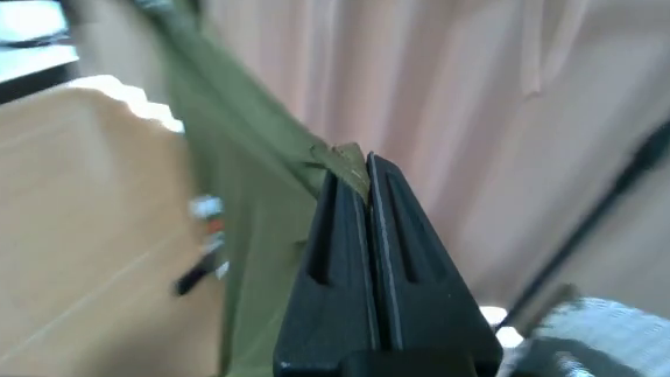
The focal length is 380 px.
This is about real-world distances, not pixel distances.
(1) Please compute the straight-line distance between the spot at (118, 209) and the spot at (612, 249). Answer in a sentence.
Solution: Measured point to point, the spot at (118, 209) and the spot at (612, 249) are 1.300 meters apart.
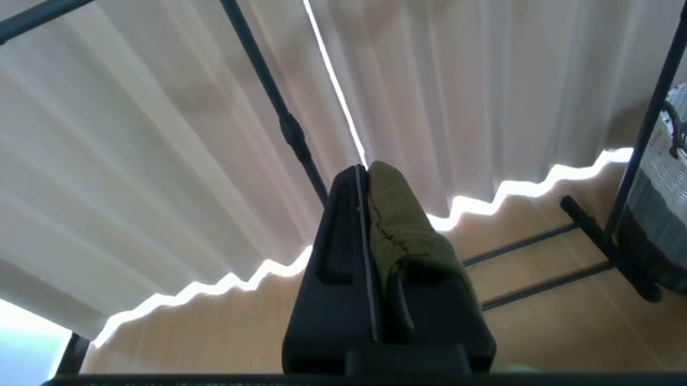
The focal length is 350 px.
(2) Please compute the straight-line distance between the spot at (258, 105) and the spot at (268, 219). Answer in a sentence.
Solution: Measured point to point, the spot at (258, 105) and the spot at (268, 219) are 0.441 meters apart.
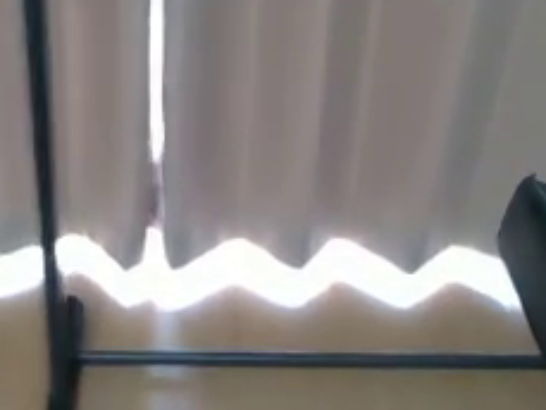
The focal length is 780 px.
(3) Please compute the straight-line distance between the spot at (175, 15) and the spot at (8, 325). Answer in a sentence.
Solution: Measured point to point, the spot at (175, 15) and the spot at (8, 325) are 0.460 meters apart.
